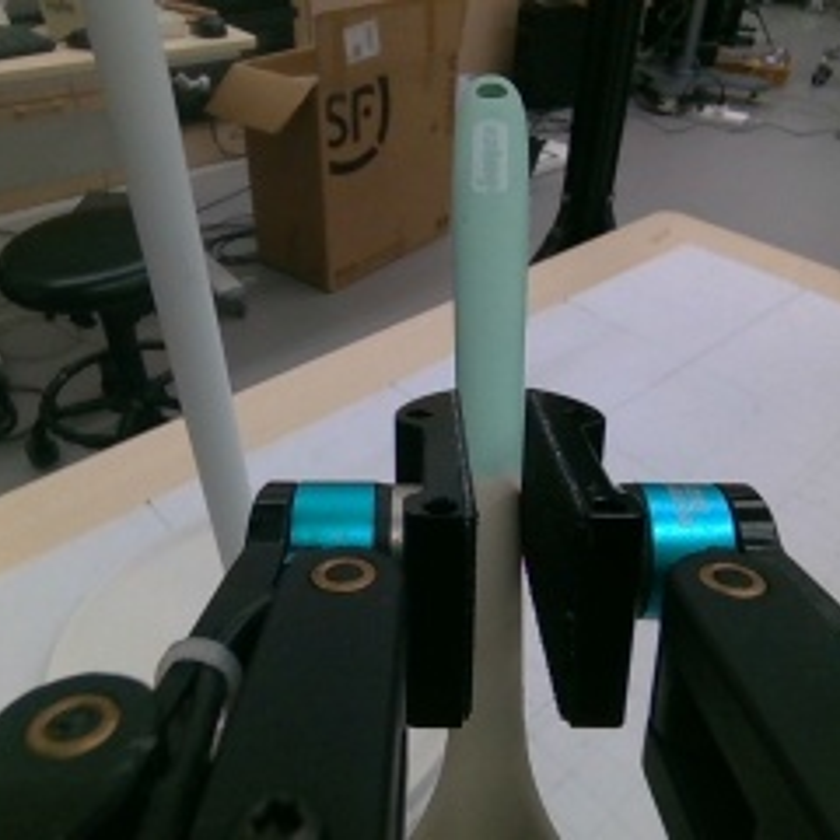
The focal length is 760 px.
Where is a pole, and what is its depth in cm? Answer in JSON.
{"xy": [176, 264], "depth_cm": 24.5}
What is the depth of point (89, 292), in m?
1.149
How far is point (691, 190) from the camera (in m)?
2.749
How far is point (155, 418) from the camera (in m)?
1.445
